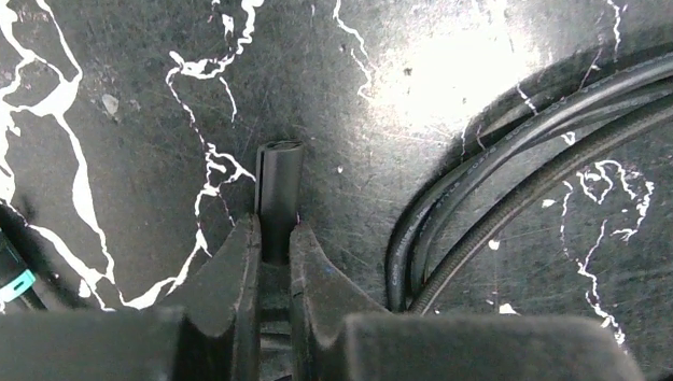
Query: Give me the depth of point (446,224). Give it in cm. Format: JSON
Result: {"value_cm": 14.7}
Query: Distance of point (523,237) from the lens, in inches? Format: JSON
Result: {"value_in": 6.4}
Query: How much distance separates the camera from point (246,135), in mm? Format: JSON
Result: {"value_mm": 138}
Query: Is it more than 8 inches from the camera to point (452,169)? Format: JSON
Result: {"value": false}
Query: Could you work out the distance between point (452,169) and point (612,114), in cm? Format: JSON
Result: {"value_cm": 4.5}
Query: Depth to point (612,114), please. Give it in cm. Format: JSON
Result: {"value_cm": 13.8}
